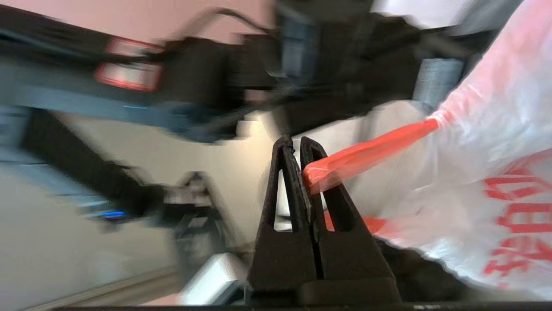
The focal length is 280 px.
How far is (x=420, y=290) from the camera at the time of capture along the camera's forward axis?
0.475 metres
